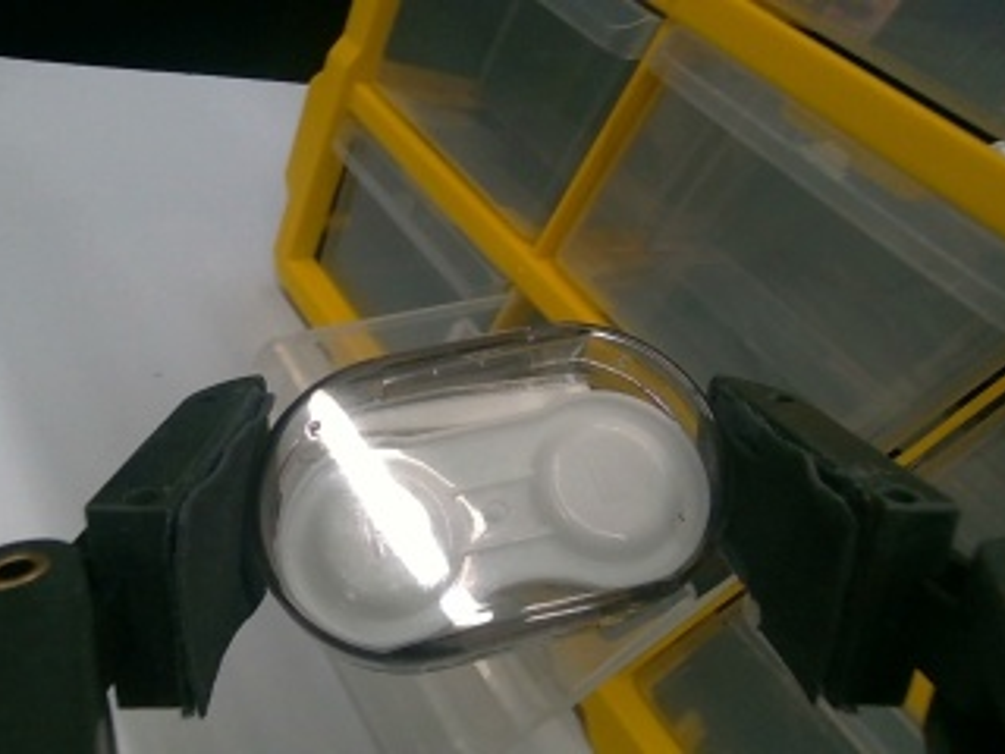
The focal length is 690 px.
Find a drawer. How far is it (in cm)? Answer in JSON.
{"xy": [761, 249], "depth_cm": 18.5}
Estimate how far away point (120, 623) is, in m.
0.07
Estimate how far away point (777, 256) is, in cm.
18.2
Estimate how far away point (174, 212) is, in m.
0.38
